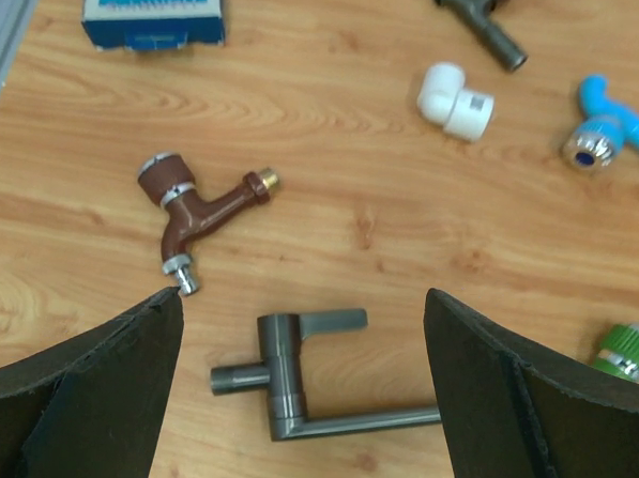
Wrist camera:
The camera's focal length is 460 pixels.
Input: If this photo were mirrored left-to-right, would the white elbow fitting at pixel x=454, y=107 appear on the right or left of the blue-handled faucet at pixel x=614, y=126?
Output: Right.
Input: Which direction, left or right, do you sweep the white elbow fitting to get it farther from the gripper, as the camera sees it?
Output: Right.
Input: If you were aiming the camera, would you swing it left or right to put the blue-handled faucet at pixel x=614, y=126 dead centre?
Output: Right.
Input: With image rows numbered from the top starting at zero, is the row number of the blue-handled faucet at pixel x=614, y=126 smaller than that of the brown faucet at pixel x=199, y=216?
Output: Yes.
Input: Ranking the objects by how close they appear to the image's bottom edge, closest first, does the blue-handled faucet at pixel x=614, y=126 rank above the brown faucet at pixel x=199, y=216?
Output: No.
Input: If the gripper's lateral error is its position minus the brown faucet at pixel x=199, y=216's, with leftward positive in the camera view, is that error negative or positive?
Output: Negative.
